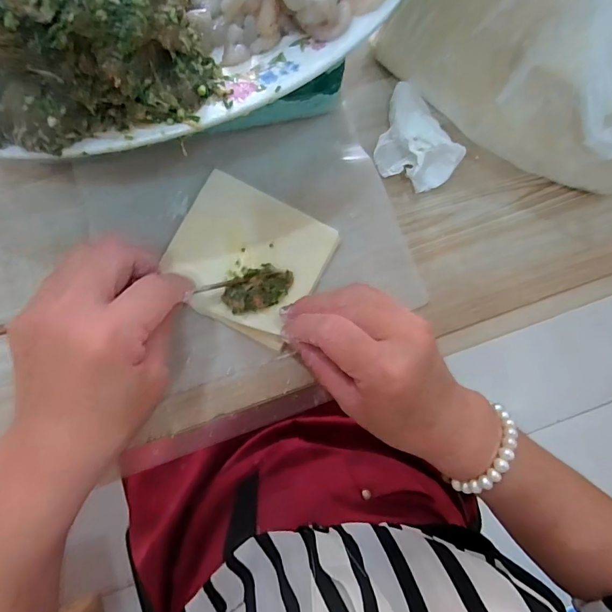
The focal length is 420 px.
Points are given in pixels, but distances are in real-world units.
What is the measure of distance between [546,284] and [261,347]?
20.9cm

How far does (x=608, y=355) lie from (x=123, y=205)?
1243mm

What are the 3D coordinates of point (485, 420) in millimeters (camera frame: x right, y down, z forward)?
(112, 72, 266)

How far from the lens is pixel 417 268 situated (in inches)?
11.80

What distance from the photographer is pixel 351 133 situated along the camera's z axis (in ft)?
1.04

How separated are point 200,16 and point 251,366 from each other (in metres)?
0.20

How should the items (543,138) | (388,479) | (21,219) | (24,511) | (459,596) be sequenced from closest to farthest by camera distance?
(24,511) < (459,596) < (543,138) < (21,219) < (388,479)

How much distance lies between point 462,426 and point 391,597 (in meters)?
0.11

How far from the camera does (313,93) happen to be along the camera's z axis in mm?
294

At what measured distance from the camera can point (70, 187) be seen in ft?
0.98

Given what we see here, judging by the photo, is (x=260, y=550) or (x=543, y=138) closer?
(x=543, y=138)

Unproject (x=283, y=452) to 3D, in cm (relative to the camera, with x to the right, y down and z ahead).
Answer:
(-2.5, 16.1, 46.8)

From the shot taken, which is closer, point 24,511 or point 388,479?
point 24,511

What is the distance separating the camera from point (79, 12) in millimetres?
162

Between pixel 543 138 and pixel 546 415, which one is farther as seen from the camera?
pixel 546 415

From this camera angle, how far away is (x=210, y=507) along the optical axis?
0.45 m

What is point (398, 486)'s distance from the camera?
0.39m

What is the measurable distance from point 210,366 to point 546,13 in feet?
0.90

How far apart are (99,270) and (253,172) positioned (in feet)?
0.45

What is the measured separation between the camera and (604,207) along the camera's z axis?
31.9 cm

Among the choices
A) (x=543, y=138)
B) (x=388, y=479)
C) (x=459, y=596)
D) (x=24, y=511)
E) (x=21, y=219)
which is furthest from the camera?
(x=388, y=479)

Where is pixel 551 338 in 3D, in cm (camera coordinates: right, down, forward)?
(69.5, 9.2, 120.3)

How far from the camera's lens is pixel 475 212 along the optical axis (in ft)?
1.03
